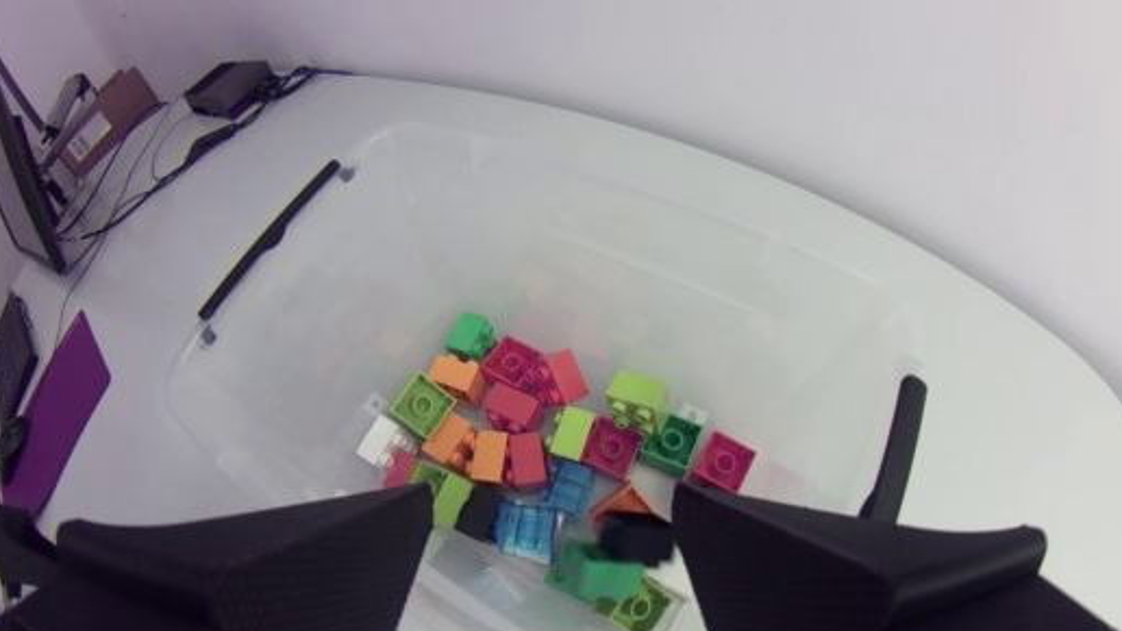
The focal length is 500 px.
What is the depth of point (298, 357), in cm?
24.7
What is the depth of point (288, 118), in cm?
61.1
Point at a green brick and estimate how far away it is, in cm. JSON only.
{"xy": [420, 405], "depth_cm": 30.9}
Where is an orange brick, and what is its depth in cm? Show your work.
Pixel: (455, 373)
Edge pixels: (436, 357), (482, 393)
Size in the image = √((482 − 436)² + (393 − 357)²) = 58 px
Actual size ≈ 4.0 cm
Distance from the camera = focal length × actual size ÷ size in the image = 500 × 4.0 ÷ 58 = 34.5 cm
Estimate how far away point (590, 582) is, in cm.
25.4
